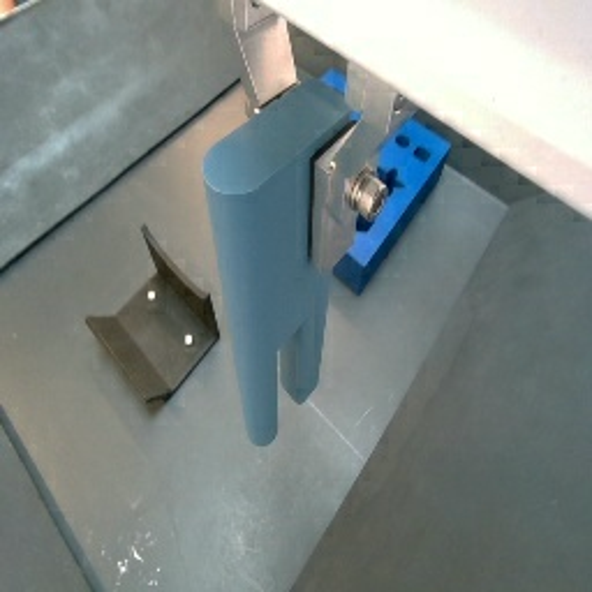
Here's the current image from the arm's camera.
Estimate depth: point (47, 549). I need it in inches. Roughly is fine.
Around 13 in.

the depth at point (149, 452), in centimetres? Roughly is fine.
The depth is 40 cm.

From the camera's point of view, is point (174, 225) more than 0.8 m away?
no

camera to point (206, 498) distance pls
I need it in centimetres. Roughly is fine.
Roughly 38 cm from the viewpoint.

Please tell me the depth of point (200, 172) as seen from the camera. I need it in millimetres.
586 mm or so.

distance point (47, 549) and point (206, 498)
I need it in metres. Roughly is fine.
roughly 0.15 m

